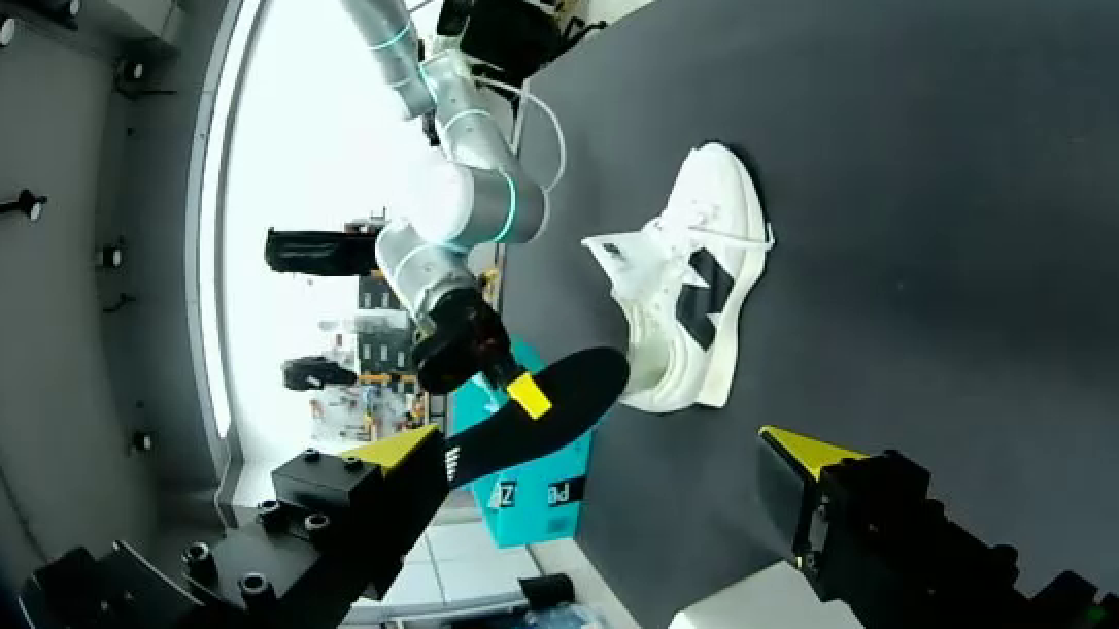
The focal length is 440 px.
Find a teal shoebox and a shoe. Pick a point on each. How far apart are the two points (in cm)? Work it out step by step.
Teal shoebox: pixel (530, 502), depth: about 66.5 cm
Shoe: pixel (685, 271), depth: about 41.3 cm
Gap in the image plane: about 44.3 cm
Depth gap = 66.5 - 41.3 = 25.2 cm
Distance = sqrt(gap in the image plane^2 + depth gap^2) = sqrt(44.3^2 + 25.2^2) = 51.0 cm
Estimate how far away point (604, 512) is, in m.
0.65
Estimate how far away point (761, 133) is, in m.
0.43
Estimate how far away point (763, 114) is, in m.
0.42
